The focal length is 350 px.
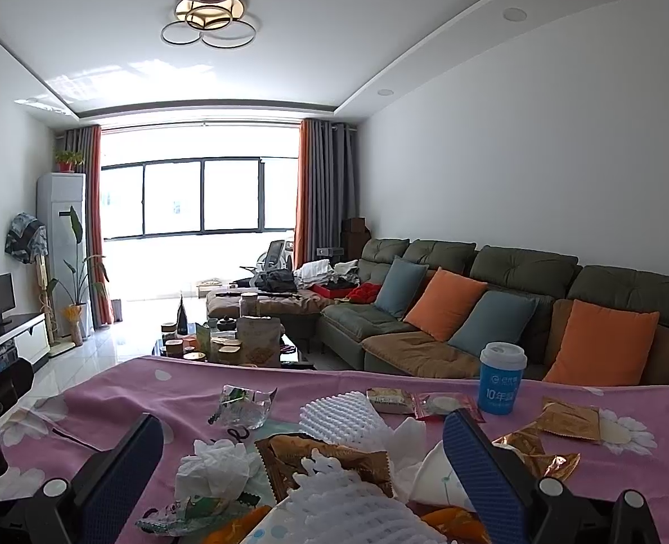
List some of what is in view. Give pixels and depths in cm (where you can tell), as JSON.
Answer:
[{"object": "crumpled tissue", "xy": [215, 466], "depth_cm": 20.4}, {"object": "bright window", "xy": [198, 195]}, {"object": "table", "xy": [665, 471]}, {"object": "blue paper cup", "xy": [502, 378], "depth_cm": 35.0}, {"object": "sofa", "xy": [524, 291], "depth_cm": 152.6}]

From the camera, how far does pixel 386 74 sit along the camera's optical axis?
2.592 metres

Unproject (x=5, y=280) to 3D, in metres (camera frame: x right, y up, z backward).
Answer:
(-2.558, 0.057, -1.803)

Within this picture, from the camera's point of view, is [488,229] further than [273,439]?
Yes

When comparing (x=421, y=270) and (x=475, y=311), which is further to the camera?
(x=421, y=270)

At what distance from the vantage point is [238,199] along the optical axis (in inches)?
191.88

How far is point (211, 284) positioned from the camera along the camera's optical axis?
4.535 m

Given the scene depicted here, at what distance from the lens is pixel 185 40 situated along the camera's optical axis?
73.01 inches

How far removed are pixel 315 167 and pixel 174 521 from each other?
3.872 meters

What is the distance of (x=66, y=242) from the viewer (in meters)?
2.571

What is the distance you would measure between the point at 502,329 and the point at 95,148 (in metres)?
3.956

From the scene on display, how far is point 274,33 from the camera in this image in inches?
78.73

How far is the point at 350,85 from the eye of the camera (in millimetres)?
2999

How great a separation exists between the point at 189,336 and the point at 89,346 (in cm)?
202.0

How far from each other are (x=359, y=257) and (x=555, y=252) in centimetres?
229.3

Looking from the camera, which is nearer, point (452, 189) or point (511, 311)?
point (511, 311)

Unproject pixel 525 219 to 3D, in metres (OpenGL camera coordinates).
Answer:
(1.102, 0.334, -1.773)

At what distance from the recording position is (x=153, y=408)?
312 millimetres
